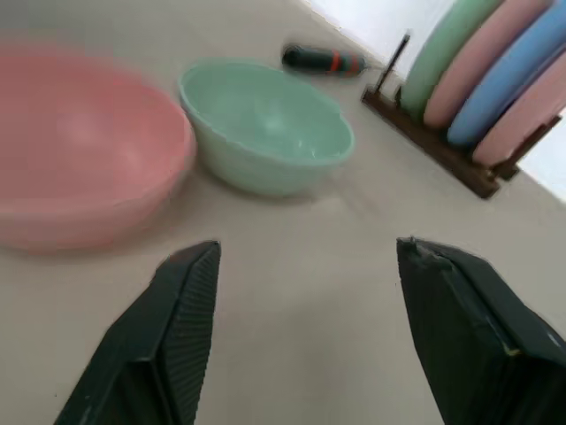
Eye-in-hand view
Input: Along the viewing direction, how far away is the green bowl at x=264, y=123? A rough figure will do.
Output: 12 in.
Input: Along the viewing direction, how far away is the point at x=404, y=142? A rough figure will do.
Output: 18 in.
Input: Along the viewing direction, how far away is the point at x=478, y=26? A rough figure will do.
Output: 14 in.
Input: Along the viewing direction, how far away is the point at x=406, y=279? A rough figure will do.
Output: 4 in.
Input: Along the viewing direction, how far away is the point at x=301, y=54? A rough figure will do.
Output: 17 in.
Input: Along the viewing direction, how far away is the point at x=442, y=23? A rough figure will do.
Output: 14 in.
